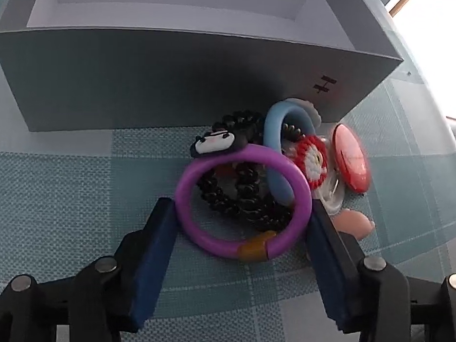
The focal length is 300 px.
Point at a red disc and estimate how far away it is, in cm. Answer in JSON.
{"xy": [348, 151], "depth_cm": 15.7}
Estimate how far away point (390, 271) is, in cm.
6.7
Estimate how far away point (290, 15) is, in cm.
21.4
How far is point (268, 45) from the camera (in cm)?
10.5
